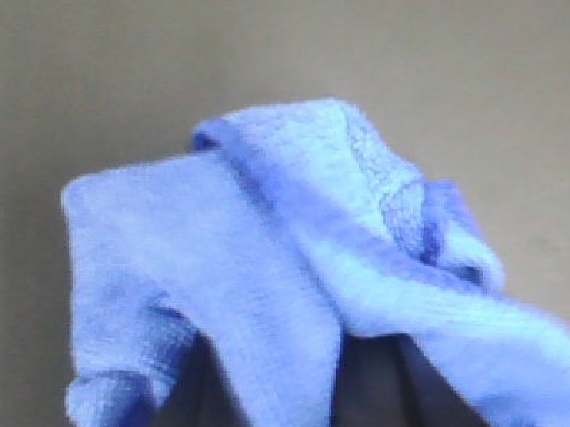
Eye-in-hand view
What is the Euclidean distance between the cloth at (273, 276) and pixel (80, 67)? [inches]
I'd say 3.0 inches.
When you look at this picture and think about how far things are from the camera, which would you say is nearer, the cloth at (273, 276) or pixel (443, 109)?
Going with the cloth at (273, 276).
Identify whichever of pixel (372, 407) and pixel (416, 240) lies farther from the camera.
Pixel (416, 240) is deeper.
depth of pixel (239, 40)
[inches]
It's 6.3 inches away.
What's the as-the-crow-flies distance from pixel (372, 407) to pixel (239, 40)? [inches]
Somewhere around 3.8 inches.
